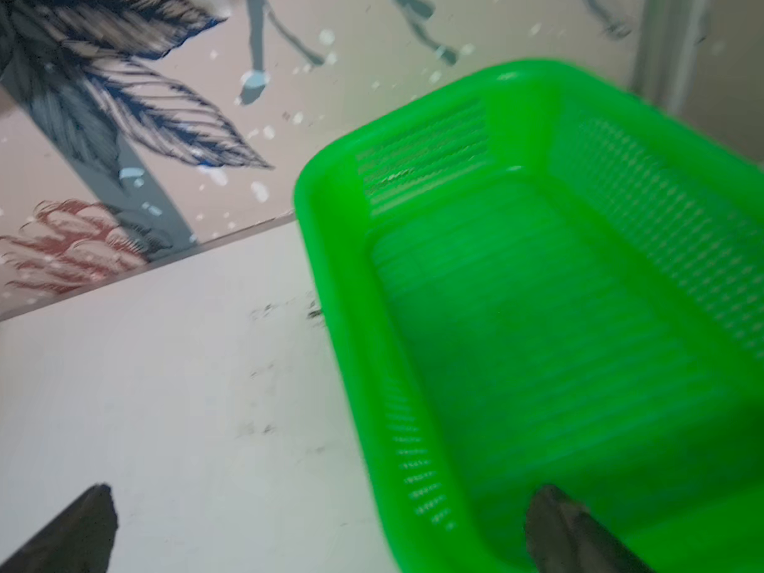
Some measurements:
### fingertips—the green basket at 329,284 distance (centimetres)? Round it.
Approx. 21 cm.

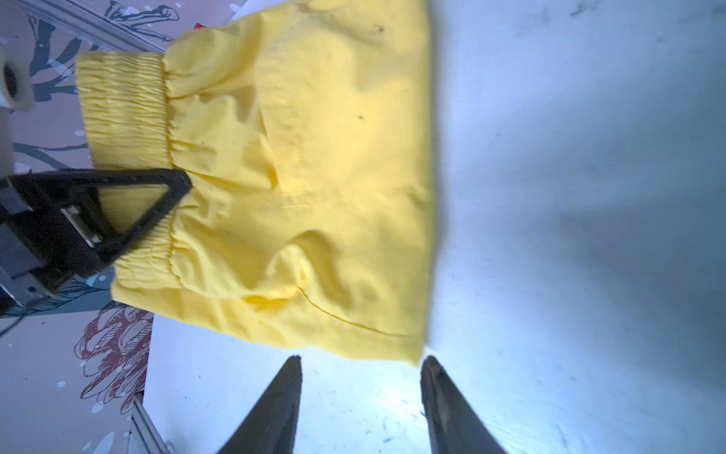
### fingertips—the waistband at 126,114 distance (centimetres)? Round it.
Approx. 23 cm.

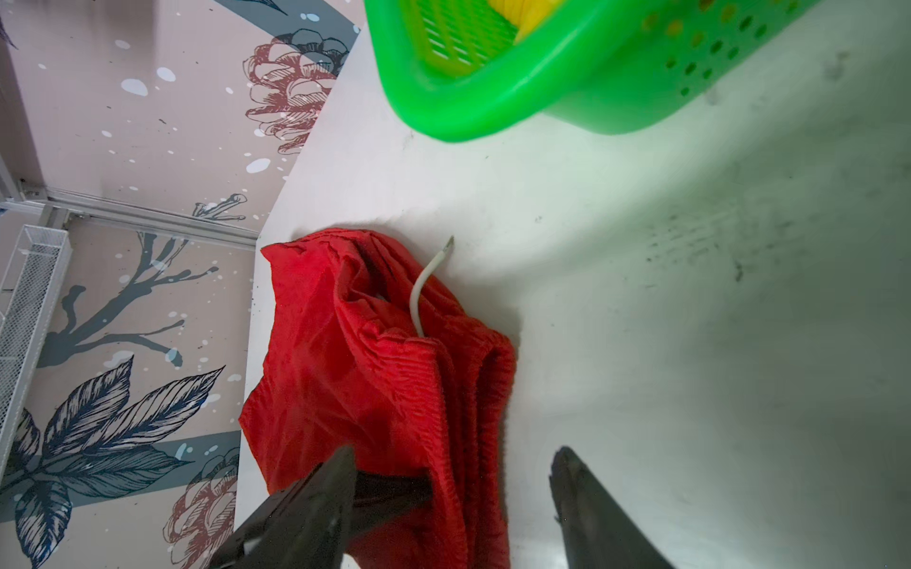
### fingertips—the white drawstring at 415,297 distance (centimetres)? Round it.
Approx. 11 cm.

